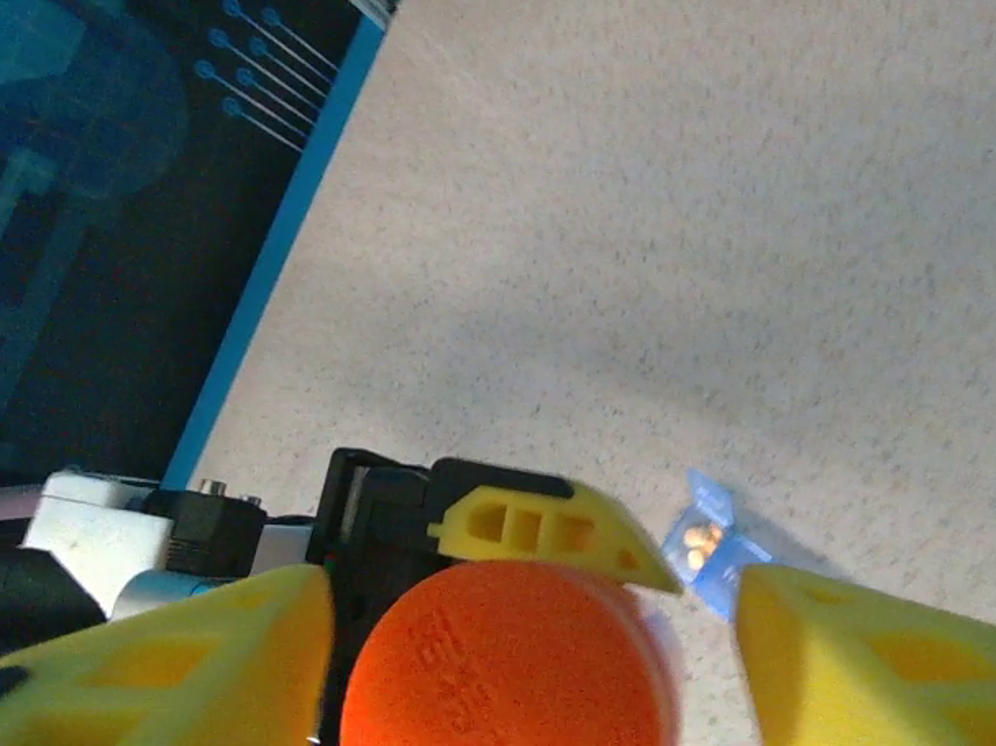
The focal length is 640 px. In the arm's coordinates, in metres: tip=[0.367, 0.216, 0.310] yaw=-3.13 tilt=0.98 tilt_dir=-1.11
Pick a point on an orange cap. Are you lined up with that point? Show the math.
Orange cap: pixel (504, 651)
Where the gripper would land if lowered straight down: (543, 597)
Gap right in the image ≈ -0.006 m
Gap up in the image ≈ -0.007 m
Image right, in the arm's axes = (cos(yaw), sin(yaw)) = (cos(-3.13), sin(-3.13)) = (-1.000, -0.012)
Image up, in the arm's axes = (-sin(yaw), cos(yaw)) = (0.012, -1.000)
Move = gap right · image right + gap up · image up = -0.006 · (-1.000, -0.012) + (-0.007) · (0.012, -1.000) = (0.006, 0.007) m
New position = tip + move = (0.367, 0.216) + (0.006, 0.007) = (0.373, 0.223) m
Length of the move = √(0.006² + 0.007²) = 0.009 m
Lined up (within 0.02 m)? 0.009 < 0.02, so yes
